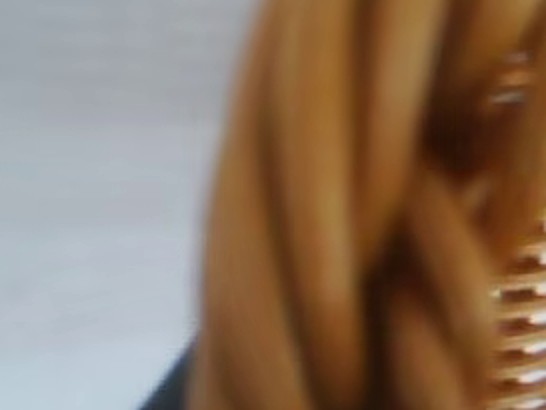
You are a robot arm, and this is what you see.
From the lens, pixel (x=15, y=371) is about 230mm away.
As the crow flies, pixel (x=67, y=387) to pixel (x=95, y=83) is 70mm.
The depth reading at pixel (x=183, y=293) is 236mm.
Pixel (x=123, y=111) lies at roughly 217mm from the camera.
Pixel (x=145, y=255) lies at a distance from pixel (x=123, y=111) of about 33mm.
